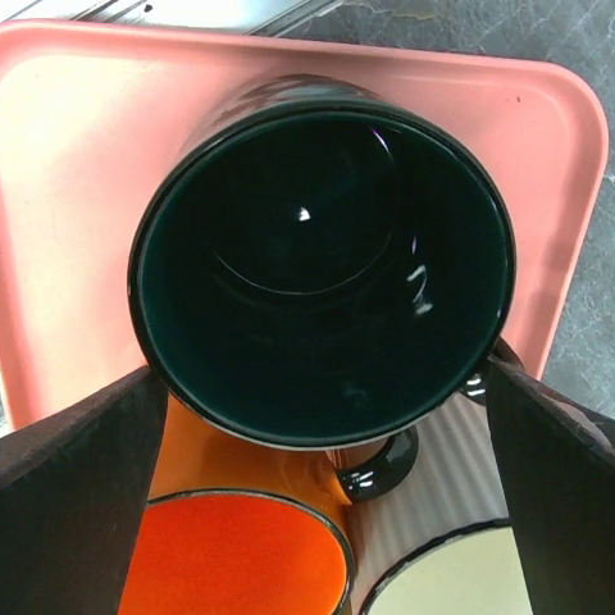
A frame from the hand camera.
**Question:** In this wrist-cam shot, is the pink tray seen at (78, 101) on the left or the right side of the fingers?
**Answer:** Left

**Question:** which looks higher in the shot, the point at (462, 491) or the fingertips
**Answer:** The fingertips

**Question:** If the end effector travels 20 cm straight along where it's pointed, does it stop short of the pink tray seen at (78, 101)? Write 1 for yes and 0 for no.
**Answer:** 0

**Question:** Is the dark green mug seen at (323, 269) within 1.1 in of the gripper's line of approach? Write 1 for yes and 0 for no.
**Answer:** 1

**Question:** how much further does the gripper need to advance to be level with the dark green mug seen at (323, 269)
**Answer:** 5.6 cm

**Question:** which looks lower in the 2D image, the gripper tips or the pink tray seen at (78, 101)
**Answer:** The gripper tips

